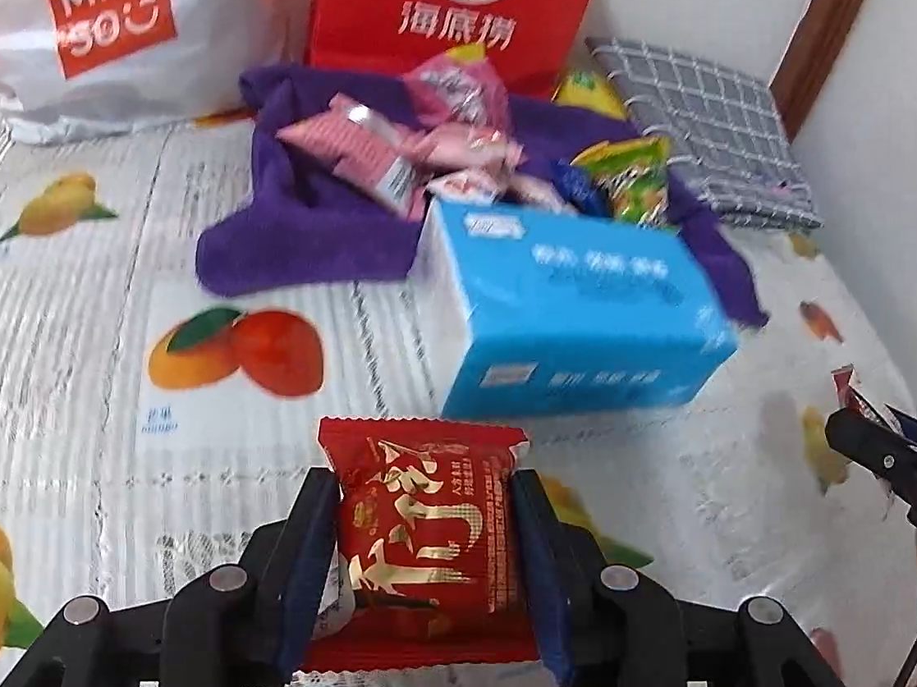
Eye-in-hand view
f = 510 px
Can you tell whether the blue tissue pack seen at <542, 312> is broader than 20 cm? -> no
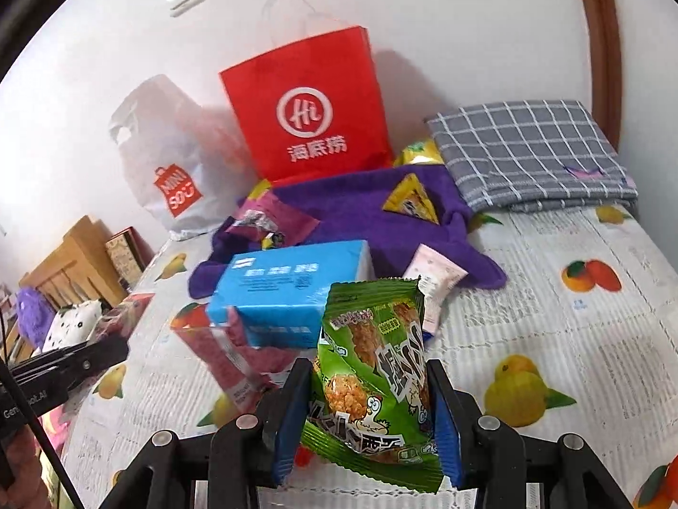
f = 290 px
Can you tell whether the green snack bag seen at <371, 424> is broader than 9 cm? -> no
